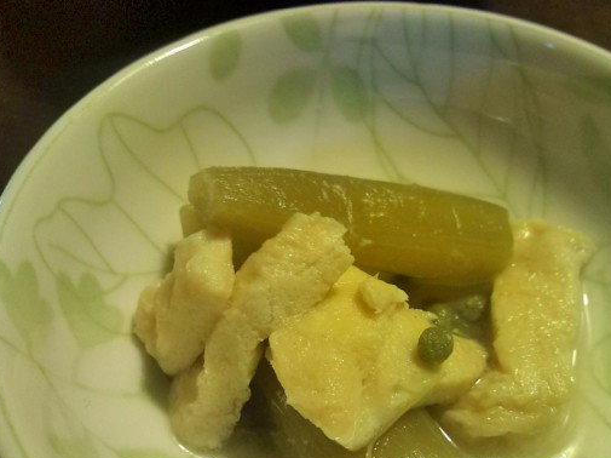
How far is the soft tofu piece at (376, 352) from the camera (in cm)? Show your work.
Opposite edges: (302, 418), (427, 313)
Physical span ≈ 3.5 cm
Apparent span = √((427 - 302)² + (418 - 313)²) = 163 px
Focal length ≈ 710 px
Depth = focal length × physical span / apparent span = 710 × 3.5 / 163 = 15.2 cm
